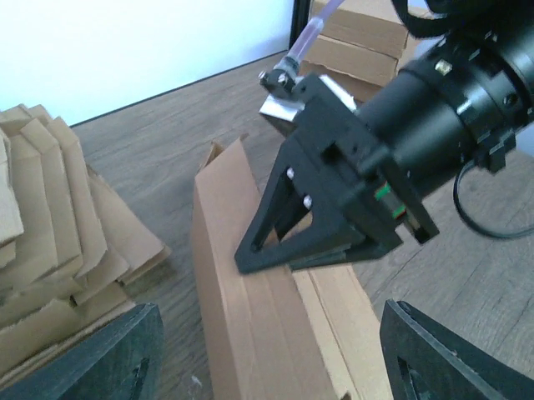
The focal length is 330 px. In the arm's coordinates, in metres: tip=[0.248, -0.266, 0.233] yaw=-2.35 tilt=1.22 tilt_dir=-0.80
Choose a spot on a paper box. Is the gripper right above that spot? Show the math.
Paper box: pixel (237, 291)
Going straight down, the gripper lands at: (262, 393)
Offset right in the picture ~ -0.014 m
Offset up in the picture ~ 0.051 m
Picture right, in the arm's axes = (cos(yaw), sin(yaw)) = (cos(-2.35), sin(-2.35)) = (-0.703, -0.711)
Picture up, in the arm's axes = (-sin(yaw), cos(yaw)) = (0.711, -0.703)
Move = offset right * picture right + offset up * picture up = -0.014 * (-0.703, -0.711) + 0.051 * (0.711, -0.703) = (0.046, -0.026) m
Target = tip + move = (0.248, -0.266) + (0.046, -0.026) = (0.294, -0.292) m
Length of the move = sqrt(0.046**2 + (-0.026)**2) = 0.053 m
Lined up (within 0.02 m)? 0.053 >= 0.02, so no
